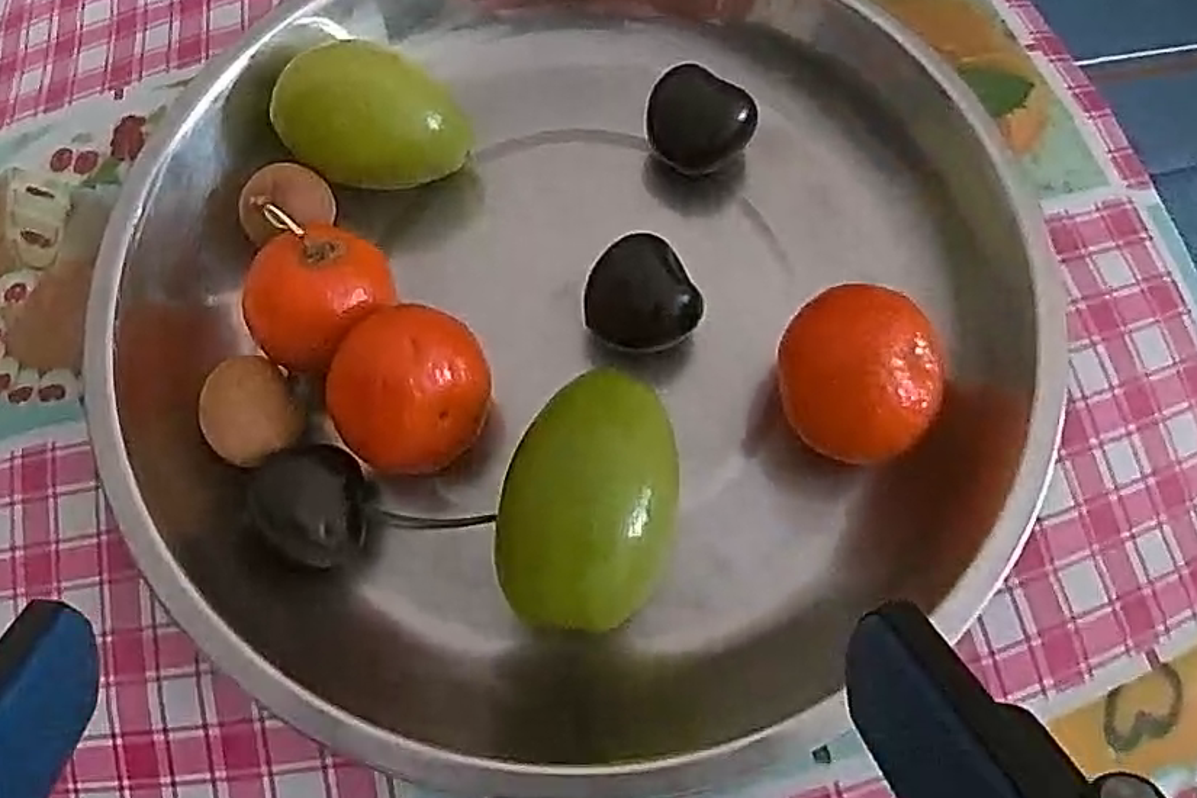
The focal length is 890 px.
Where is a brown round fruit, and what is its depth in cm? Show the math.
Pixel: (248, 414)
Endpoints: (221, 363), (271, 455)
Size in pixels = √((271 - 221)² + (455 - 363)²) = 105 px
Physical size ≈ 2.5 cm
Depth = focal length · physical size / size in pixels = 890 · 2.5 / 105 = 21.2 cm
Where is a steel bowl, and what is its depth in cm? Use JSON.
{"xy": [877, 171], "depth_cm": 22.8}
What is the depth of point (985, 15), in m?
0.257
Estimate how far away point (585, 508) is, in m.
0.174
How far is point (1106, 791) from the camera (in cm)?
6.0
